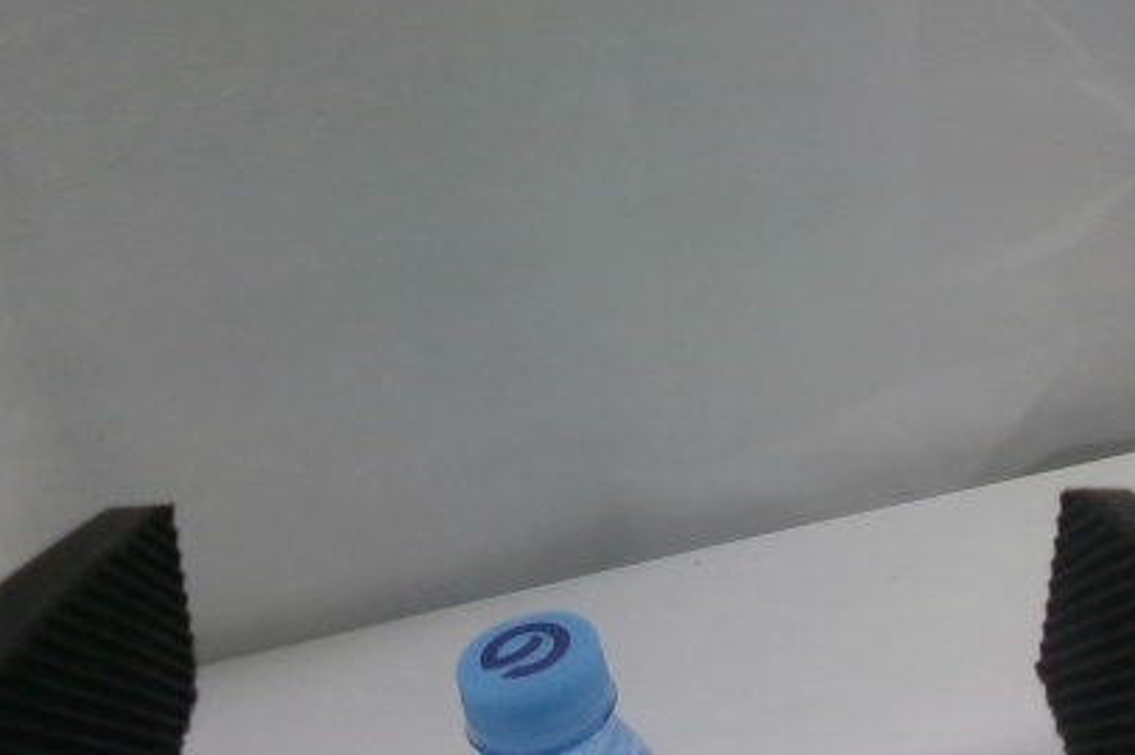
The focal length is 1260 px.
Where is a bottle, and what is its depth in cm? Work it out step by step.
Position in the image: (526, 655)
Opposite edges: (459, 683), (613, 683)
Size in the image = 613 - 459 = 154 px
True size ~ 3.3 cm
Distance from the camera = focal length * true size / size in the image = 1260 * 3.3 / 154 = 27.0 cm
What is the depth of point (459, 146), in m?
0.571
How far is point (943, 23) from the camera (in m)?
0.577
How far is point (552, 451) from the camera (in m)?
0.616
